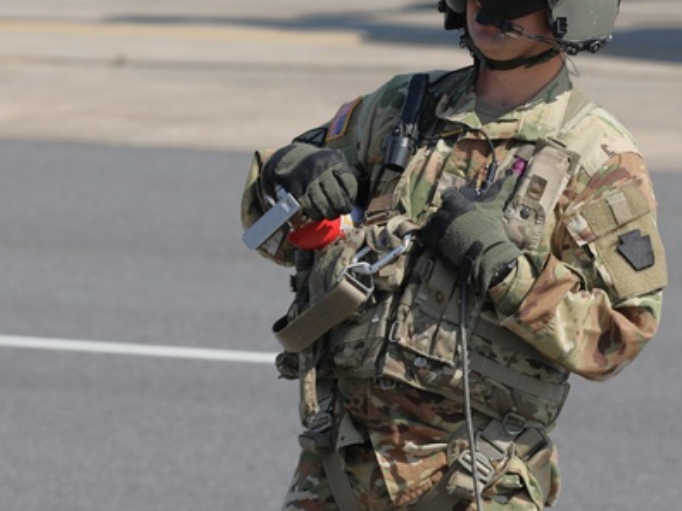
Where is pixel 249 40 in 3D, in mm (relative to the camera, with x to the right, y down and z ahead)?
(-682, -1603, 33464)

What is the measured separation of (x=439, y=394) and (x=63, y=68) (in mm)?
23830

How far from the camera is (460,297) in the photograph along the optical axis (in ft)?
22.6

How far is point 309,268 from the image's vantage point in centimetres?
703

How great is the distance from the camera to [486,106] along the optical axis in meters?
7.23

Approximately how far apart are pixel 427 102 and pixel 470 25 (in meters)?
0.15

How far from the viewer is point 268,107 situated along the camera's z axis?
2723 cm

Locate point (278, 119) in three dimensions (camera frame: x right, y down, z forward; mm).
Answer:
(-366, -798, 26422)

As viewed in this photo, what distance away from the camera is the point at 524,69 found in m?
7.18

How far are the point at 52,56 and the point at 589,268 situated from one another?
983 inches

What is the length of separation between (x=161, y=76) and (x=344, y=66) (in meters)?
1.36

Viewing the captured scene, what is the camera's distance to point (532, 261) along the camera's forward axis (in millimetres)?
6880

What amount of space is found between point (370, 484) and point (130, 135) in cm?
1863

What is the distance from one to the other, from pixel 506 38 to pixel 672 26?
29.1 metres

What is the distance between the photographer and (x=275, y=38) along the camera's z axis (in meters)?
33.6

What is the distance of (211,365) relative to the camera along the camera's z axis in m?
16.0

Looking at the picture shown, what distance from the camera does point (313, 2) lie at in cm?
3829

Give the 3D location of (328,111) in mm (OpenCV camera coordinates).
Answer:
(-72, -863, 26854)
